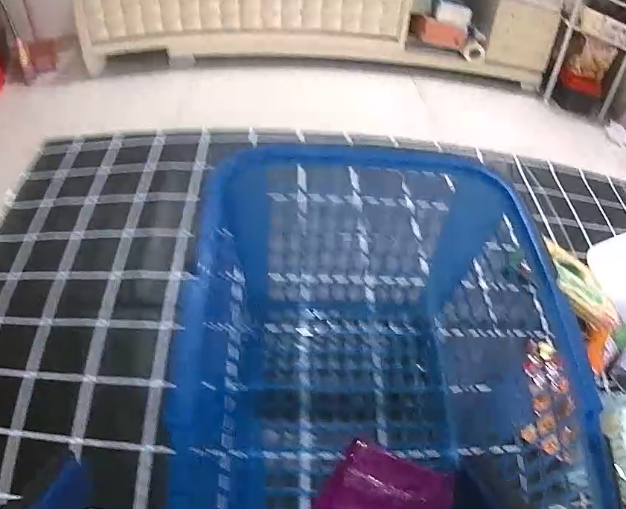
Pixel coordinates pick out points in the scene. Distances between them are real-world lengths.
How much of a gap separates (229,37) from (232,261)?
56.10 inches

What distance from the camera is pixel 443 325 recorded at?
0.32 meters

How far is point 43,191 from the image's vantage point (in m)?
0.41

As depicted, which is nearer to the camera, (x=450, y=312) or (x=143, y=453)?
(x=143, y=453)

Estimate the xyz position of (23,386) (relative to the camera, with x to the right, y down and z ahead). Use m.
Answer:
(-0.208, 0.090, 0.271)

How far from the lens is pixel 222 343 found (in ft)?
0.70

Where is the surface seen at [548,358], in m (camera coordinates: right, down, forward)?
(0.114, 0.045, 0.195)

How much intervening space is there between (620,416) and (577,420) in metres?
0.14

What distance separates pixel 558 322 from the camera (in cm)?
19.2

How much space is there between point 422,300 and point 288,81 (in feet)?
4.20

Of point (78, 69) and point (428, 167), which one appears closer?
point (428, 167)

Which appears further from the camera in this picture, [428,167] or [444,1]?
[444,1]

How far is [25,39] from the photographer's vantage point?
5.061ft

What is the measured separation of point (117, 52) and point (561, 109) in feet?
5.53

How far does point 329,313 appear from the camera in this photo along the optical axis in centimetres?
33.4

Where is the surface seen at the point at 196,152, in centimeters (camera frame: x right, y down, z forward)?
(-11.8, -10.8, 45.5)

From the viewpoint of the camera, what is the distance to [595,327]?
33.9cm

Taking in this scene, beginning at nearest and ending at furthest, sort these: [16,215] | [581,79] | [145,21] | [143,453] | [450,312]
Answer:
[143,453], [450,312], [16,215], [145,21], [581,79]

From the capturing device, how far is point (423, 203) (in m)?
0.28

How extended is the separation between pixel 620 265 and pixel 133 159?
521 mm

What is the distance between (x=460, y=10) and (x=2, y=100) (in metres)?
1.71

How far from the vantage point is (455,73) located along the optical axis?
5.303 feet

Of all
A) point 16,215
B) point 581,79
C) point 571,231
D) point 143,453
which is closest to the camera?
point 143,453
